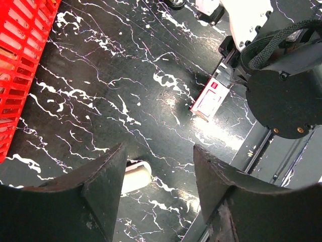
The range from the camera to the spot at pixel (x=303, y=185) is 363 mm.
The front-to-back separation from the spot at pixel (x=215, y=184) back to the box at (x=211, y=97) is 249 mm.
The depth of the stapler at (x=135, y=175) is 290 mm.
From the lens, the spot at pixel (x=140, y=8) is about 340 mm away.
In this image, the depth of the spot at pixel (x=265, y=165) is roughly 361 mm.
